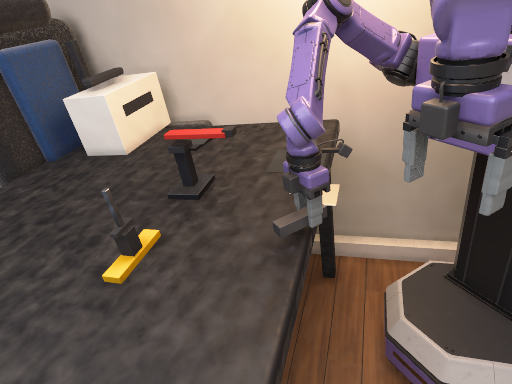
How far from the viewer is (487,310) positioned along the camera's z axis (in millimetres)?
1099

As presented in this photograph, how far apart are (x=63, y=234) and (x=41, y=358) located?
0.403 metres

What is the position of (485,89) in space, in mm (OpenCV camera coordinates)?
(225, -100, 331)

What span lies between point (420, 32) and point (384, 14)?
0.472 feet

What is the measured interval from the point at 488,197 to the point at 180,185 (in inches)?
31.22

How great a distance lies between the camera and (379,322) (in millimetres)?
1406

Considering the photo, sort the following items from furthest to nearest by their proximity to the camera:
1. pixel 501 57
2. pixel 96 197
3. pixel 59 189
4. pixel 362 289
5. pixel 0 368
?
pixel 362 289 > pixel 59 189 > pixel 96 197 > pixel 0 368 > pixel 501 57

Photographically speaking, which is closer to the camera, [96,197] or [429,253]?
[96,197]

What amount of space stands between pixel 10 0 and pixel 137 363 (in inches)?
56.31

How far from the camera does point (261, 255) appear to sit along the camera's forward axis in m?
0.704

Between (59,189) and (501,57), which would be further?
(59,189)

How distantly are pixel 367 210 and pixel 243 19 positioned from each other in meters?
1.030

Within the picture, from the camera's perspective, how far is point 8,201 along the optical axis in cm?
114.4

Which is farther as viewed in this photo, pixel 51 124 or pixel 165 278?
pixel 51 124

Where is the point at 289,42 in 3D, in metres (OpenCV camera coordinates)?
(0.134, -0.599, 1.356)

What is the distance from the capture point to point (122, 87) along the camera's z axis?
1316 mm

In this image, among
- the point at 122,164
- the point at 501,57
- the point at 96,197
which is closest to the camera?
the point at 501,57

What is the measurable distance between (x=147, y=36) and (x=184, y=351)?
55.60 inches

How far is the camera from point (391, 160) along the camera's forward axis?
1.491 m

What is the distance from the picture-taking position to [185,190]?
968 millimetres

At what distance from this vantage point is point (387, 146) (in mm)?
1463

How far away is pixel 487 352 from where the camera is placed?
98.4 centimetres

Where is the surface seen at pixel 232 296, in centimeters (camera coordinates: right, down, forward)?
(-4.3, 19.2, 62.0)
